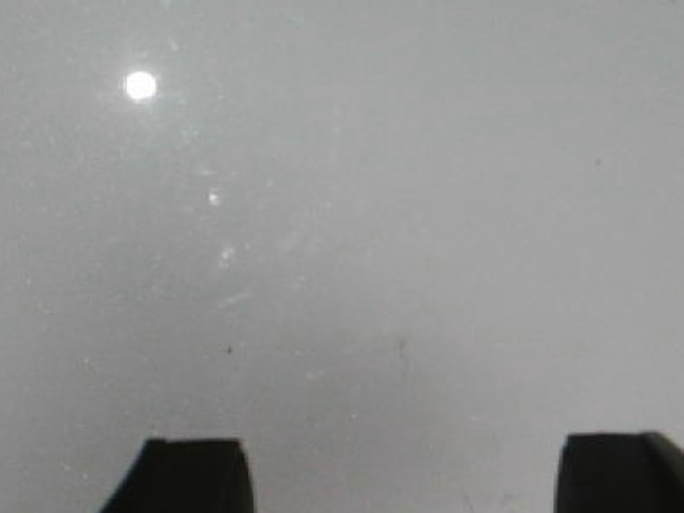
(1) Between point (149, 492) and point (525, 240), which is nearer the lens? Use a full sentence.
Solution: Of point (149, 492) and point (525, 240), the one nearer the lens is point (149, 492).
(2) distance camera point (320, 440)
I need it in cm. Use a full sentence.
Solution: The distance from the camera to point (320, 440) comes out to 28.9 cm.
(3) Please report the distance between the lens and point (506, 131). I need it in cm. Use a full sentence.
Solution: The distance from the camera to point (506, 131) is 33.3 cm.
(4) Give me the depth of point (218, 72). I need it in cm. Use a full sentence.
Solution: From where the picture was taken, point (218, 72) is about 33.7 cm away.
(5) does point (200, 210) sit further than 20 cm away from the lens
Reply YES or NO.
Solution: YES
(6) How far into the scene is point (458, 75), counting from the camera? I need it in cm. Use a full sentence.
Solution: The distance between the lens and point (458, 75) is 34.0 cm.
